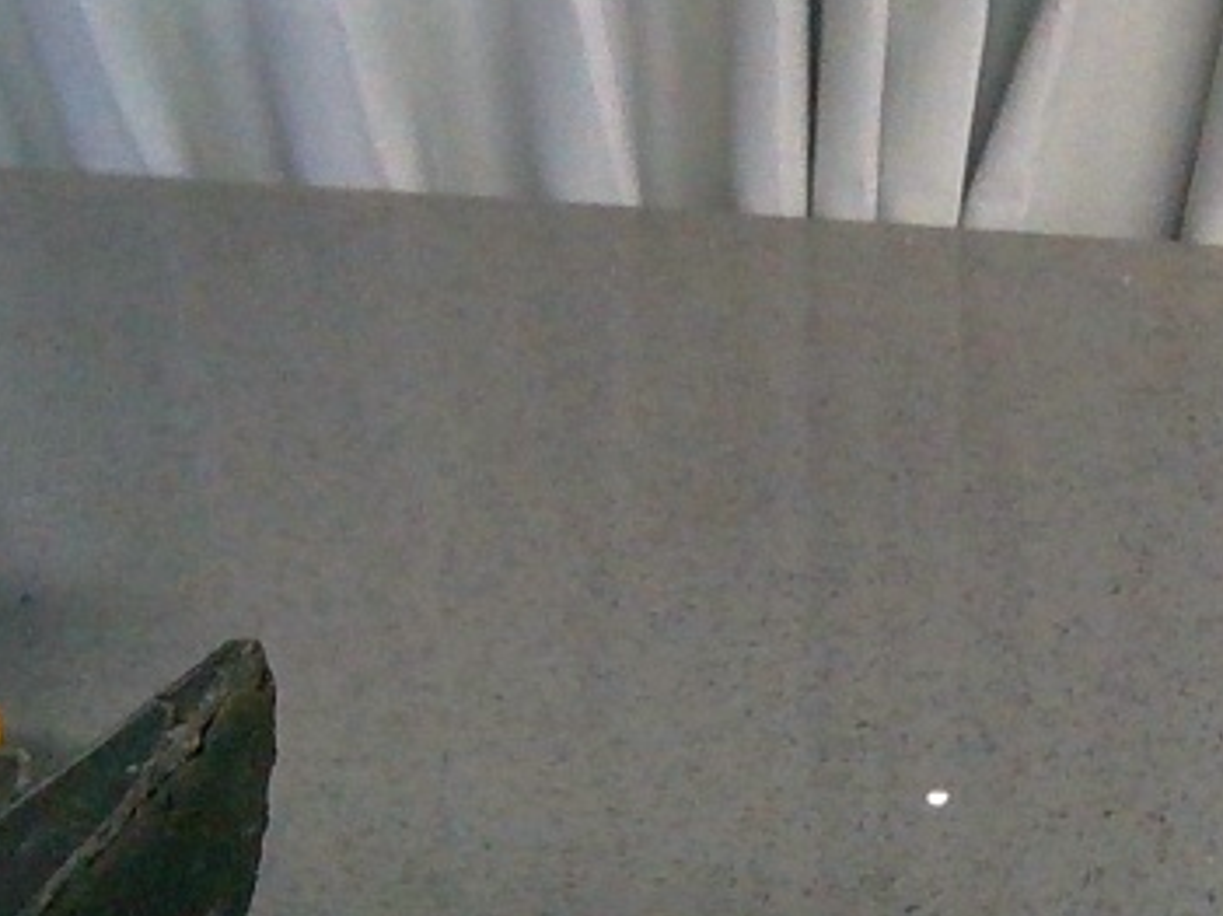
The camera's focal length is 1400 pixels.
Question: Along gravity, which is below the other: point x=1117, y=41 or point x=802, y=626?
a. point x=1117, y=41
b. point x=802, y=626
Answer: b. point x=802, y=626

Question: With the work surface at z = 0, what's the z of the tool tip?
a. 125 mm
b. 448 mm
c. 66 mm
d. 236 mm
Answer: d. 236 mm

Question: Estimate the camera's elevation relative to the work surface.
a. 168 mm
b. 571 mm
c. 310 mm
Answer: c. 310 mm

